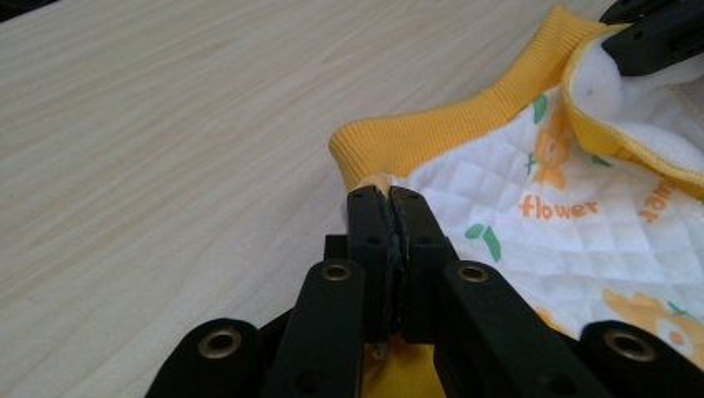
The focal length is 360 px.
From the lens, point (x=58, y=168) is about 187 mm away.
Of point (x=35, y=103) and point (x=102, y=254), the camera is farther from point (x=35, y=103).
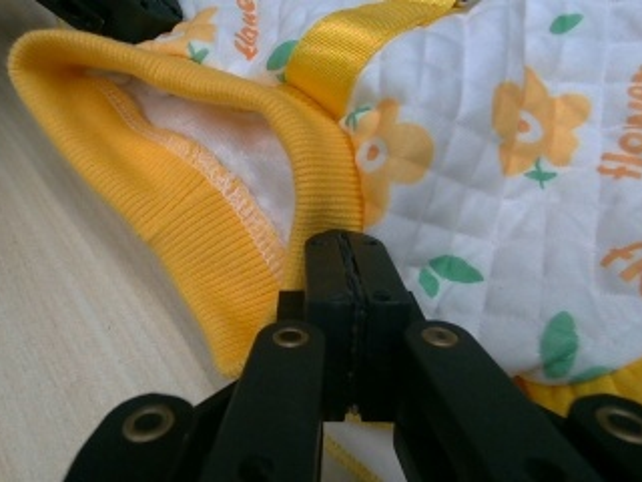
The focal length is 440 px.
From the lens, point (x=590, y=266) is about 96 mm away.
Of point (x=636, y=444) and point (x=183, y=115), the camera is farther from point (x=183, y=115).
